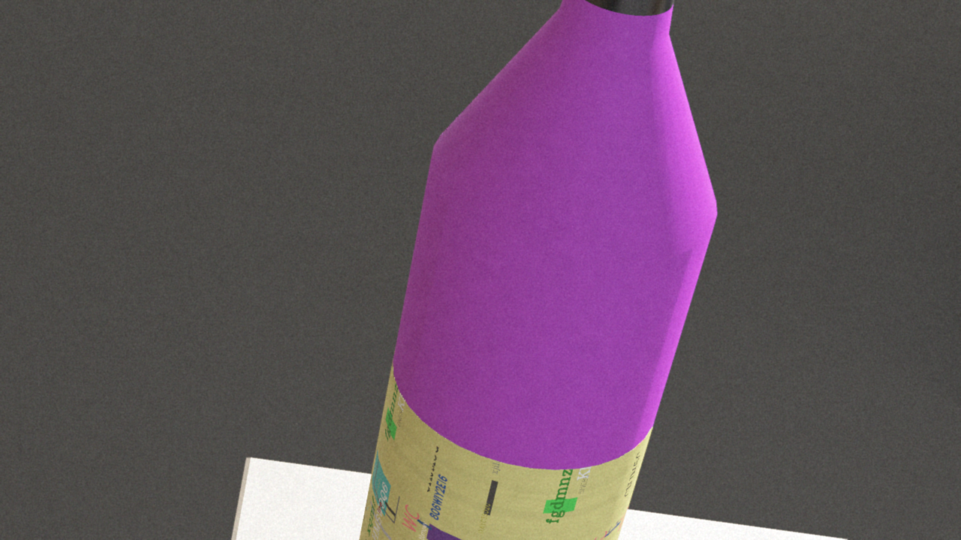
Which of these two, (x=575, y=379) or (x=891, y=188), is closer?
(x=575, y=379)

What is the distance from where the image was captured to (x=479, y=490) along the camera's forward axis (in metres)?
0.515

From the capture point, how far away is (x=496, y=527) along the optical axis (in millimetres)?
521

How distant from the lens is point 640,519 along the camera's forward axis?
2.409 ft

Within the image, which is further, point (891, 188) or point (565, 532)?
point (891, 188)

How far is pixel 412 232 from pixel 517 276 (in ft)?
6.276

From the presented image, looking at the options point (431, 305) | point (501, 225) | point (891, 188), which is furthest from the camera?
point (891, 188)

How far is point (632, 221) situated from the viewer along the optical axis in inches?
18.38

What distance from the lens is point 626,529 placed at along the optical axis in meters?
0.727

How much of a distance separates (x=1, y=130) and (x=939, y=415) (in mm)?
1385

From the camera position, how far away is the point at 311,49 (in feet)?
9.174

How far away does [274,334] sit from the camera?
212.1 cm

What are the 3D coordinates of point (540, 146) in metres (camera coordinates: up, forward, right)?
(0.035, 0.465, 0.017)

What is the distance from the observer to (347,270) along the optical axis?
2.271 meters

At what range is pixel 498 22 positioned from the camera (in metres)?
3.015

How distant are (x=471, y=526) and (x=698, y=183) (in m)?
0.131

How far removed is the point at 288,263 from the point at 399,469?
68.59 inches

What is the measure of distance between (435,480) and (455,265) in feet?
0.255

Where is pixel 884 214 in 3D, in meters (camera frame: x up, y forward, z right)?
(0.090, 2.678, 0.652)

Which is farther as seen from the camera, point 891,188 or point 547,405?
point 891,188

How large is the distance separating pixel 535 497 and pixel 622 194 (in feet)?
0.350

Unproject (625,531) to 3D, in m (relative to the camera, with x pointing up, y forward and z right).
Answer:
(-0.115, 0.726, 0.064)

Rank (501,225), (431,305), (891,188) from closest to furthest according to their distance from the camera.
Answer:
(501,225) < (431,305) < (891,188)
